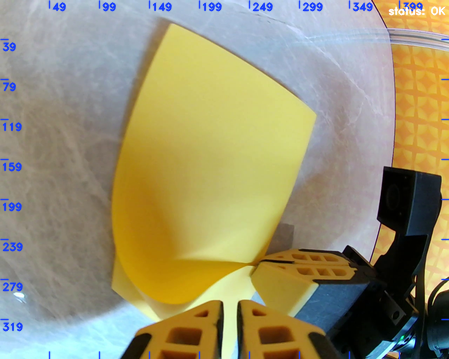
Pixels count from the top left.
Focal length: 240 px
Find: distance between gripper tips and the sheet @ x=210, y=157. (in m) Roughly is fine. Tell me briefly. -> The sheet @ x=210, y=157 sits 0.06 metres from the gripper's fingertips.
